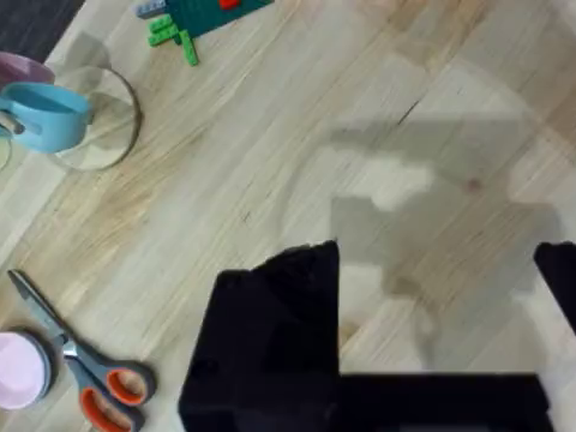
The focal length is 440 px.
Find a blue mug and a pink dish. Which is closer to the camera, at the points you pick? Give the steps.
Blue mug: at (49, 108), depth ~ 32.2 cm
Pink dish: at (10, 366), depth ~ 44.9 cm
Comparison: 32.2 < 44.9
Closer to the camera: blue mug
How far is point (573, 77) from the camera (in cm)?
35.6
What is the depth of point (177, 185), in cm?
42.0
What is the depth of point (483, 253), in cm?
37.5
